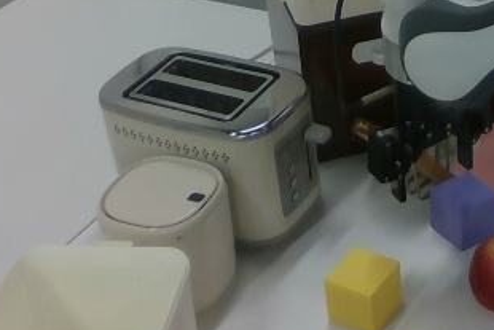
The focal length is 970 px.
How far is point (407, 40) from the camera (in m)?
0.822
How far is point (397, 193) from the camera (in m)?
1.072
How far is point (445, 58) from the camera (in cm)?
79.8
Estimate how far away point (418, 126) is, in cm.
102.7
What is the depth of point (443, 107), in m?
0.993
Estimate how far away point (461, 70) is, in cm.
79.8
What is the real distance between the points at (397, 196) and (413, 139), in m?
0.079
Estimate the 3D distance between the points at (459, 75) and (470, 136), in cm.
28.8
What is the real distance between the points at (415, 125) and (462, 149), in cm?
10.3
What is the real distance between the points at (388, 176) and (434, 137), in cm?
6.5
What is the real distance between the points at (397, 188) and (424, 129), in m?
0.080
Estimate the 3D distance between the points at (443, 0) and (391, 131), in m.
0.241
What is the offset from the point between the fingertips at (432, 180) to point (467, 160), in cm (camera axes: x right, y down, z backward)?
4.0, -2.4, 0.2
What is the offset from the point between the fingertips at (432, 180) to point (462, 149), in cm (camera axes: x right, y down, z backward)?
3.4, -3.6, 0.3
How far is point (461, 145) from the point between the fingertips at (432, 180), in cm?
5.1
